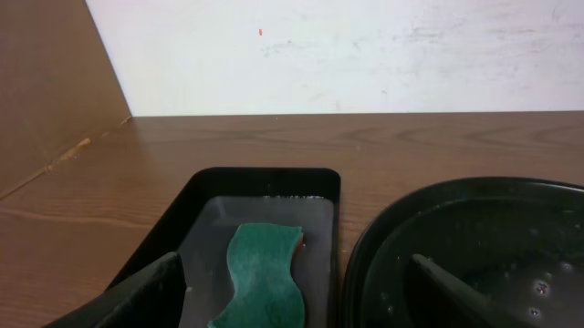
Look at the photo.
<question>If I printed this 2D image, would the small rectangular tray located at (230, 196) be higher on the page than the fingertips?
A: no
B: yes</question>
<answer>B</answer>
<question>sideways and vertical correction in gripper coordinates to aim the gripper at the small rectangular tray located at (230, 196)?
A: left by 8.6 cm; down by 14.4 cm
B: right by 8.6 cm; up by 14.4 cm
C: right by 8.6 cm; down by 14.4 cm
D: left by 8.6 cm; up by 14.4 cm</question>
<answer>A</answer>
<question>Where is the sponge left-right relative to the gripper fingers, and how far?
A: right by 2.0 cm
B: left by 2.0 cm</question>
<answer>B</answer>
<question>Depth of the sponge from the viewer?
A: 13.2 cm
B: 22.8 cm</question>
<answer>B</answer>
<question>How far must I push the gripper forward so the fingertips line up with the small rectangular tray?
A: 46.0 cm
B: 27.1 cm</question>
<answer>B</answer>
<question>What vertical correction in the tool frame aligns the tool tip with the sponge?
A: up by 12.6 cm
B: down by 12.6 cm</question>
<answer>B</answer>
